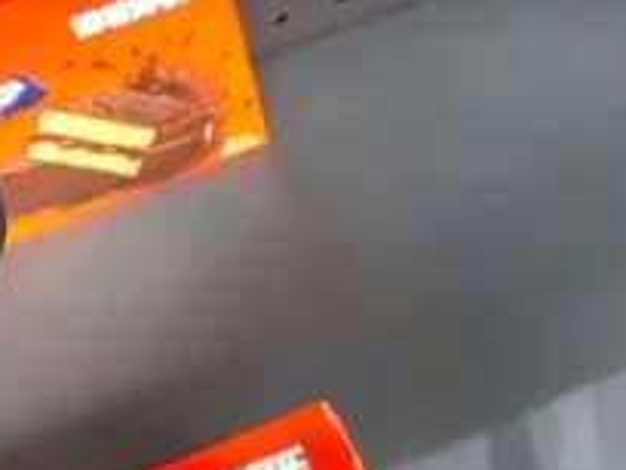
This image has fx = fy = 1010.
[INFO] closer to viewer point (618, 416) vs point (105, 198): point (618, 416)
[INFO] direct distance point (550, 262)–point (151, 317): 0.129 meters
[INFO] range point (299, 333) to point (572, 379): 0.084 meters
[INFO] distance camera to point (151, 317): 0.326 meters
